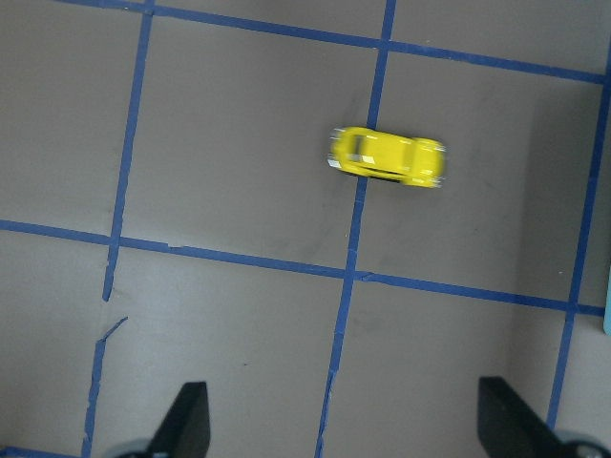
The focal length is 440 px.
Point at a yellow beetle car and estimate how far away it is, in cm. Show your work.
Pixel: (361, 152)
Endpoints: (331, 146), (443, 166)
Span in pixels = sqrt((443 - 331)^2 + (166 - 146)^2) = 114 px
Real span: about 11.7 cm
Depth = focal length * real span / span in pixels = 440 * 11.7 / 114 = 45.2 cm
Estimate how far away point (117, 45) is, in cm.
45.3
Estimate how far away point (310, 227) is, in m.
0.462
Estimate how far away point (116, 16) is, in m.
0.451
